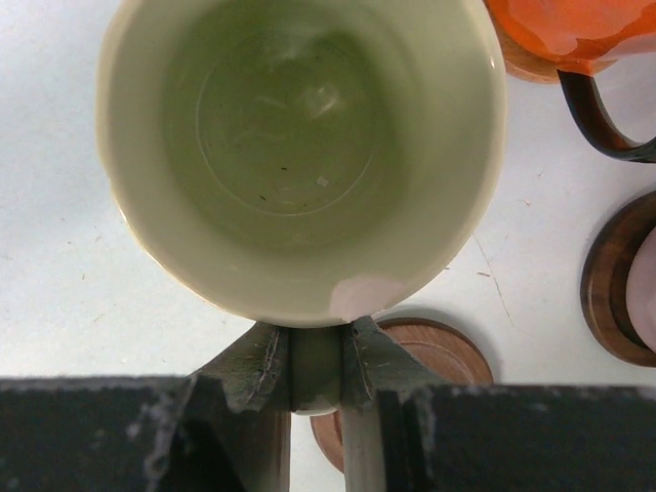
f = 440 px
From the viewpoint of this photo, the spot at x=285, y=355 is nine centimetres away.
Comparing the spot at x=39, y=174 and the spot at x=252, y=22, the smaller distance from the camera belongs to the spot at x=252, y=22.
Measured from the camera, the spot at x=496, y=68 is ten centimetres away.
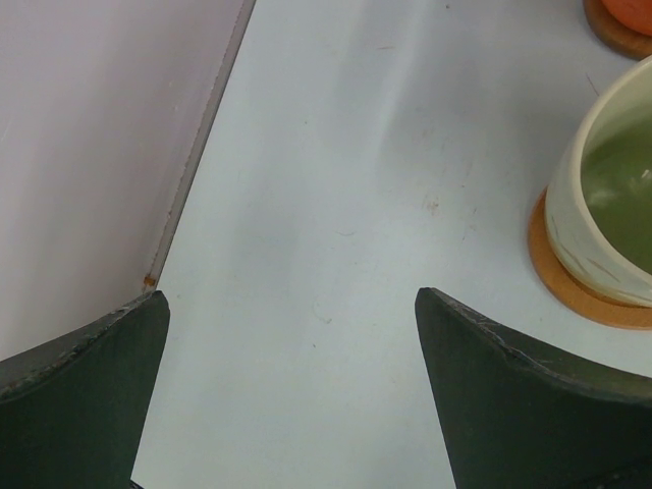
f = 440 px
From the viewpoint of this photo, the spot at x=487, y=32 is twenty-seven centimetres away.
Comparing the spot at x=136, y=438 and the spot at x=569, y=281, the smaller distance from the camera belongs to the spot at x=136, y=438.
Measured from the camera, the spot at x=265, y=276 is twenty-nine centimetres away.
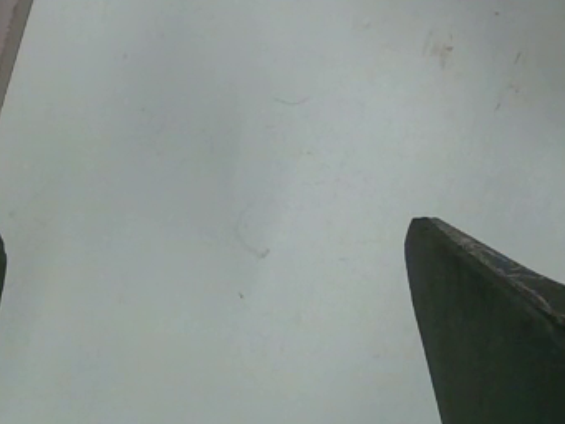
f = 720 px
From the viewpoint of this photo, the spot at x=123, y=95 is twenty-seven centimetres away.
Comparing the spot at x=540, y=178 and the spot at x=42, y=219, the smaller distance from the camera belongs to the spot at x=540, y=178.
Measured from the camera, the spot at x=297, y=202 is twenty-five centimetres away.
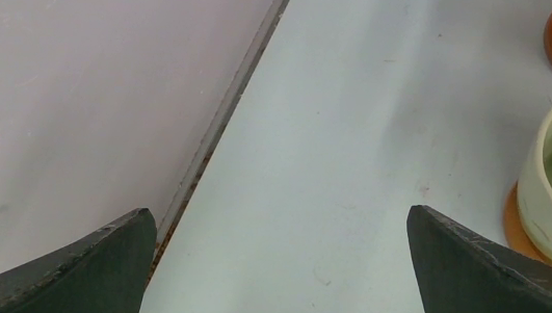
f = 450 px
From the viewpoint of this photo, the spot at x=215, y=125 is forty centimetres away.
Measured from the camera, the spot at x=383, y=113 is thirty-four centimetres away.
